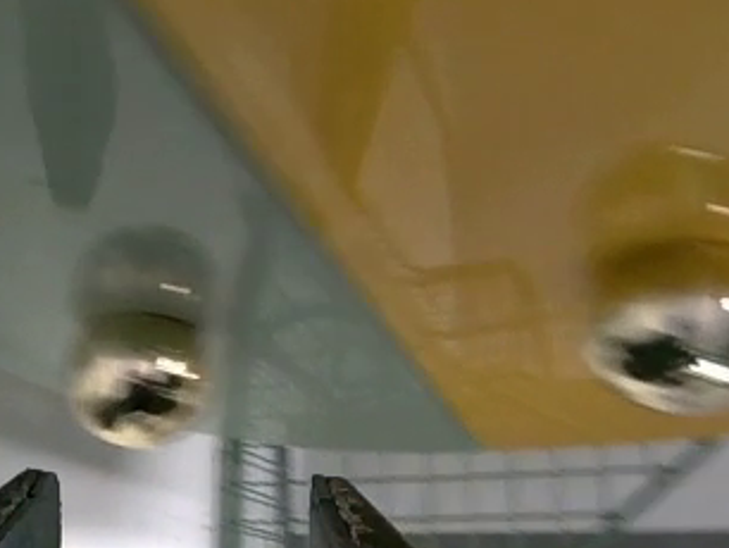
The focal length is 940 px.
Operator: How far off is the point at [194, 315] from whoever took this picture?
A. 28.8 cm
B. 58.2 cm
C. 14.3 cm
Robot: C. 14.3 cm
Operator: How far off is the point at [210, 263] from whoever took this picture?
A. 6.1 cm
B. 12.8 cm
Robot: B. 12.8 cm
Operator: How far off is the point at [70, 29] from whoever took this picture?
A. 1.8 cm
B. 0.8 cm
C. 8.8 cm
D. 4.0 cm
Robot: C. 8.8 cm
